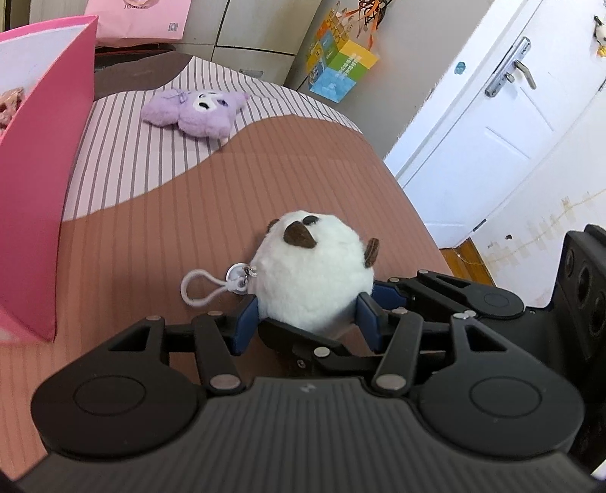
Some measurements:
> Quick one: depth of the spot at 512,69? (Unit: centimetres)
50 centimetres
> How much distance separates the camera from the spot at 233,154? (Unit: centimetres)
28 centimetres
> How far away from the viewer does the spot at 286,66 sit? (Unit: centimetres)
103 centimetres
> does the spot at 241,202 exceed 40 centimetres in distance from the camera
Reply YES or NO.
NO
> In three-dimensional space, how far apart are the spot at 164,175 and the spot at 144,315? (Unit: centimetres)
13 centimetres
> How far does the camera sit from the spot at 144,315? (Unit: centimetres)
15 centimetres
